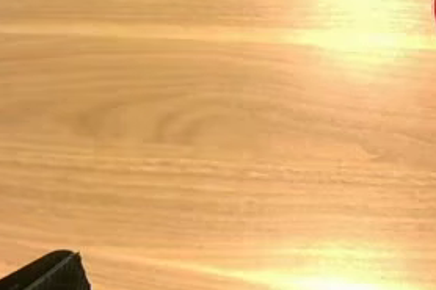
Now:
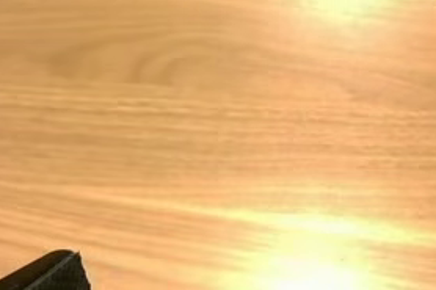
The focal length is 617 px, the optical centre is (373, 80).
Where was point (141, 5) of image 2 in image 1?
[165, 65]
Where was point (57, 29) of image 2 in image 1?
[83, 88]
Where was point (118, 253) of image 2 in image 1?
out of view
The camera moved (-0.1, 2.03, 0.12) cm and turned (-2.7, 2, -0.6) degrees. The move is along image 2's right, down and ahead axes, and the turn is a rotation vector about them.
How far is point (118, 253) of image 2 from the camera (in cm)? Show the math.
In image 1: out of view, so can't triangulate
Depth by eye ≈ 39.8 cm
